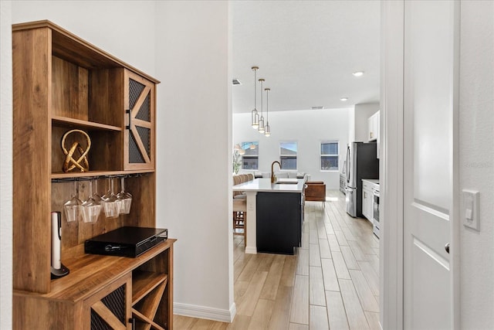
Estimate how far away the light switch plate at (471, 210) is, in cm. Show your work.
Endpoints: (470, 190), (471, 229)
Real span ≈ 11.9 cm
Apparent span = √((471 − 470)² + (229 − 190)²) = 39 px
Focal length ≈ 270 px
Depth = focal length × real span / apparent span = 270 × 11.9 / 39 = 82.4 cm
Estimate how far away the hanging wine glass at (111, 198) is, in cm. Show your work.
Endpoints: (108, 179), (117, 217)
Real span ≈ 22.1 cm
Apparent span = √((117 − 108)² + (217 − 179)²) = 39 px
Depth = focal length × real span / apparent span = 270 × 22.1 / 39 = 153.0 cm
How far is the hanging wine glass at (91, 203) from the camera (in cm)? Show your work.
Endpoints: (92, 179), (89, 223)
Real span ≈ 22.5 cm
Apparent span = √((92 − 89)² + (223 − 179)²) = 44 px
Depth = focal length × real span / apparent span = 270 × 22.5 / 44 = 138.1 cm
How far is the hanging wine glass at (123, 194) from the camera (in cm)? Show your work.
Endpoints: (121, 177), (127, 214)
Real span ≈ 22.8 cm
Apparent span = √((127 − 121)² + (214 − 177)²) = 37 px
Depth = focal length × real span / apparent span = 270 × 22.8 / 37 = 166.4 cm
